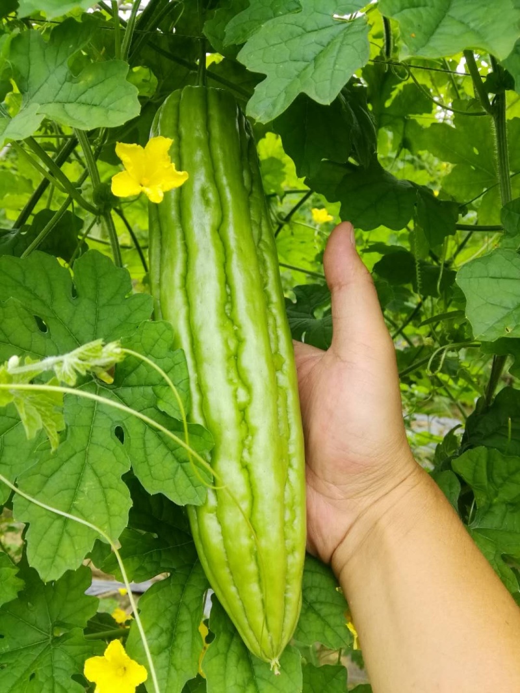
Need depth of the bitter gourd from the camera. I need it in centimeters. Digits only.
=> 45.4
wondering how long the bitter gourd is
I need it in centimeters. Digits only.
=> 27.5
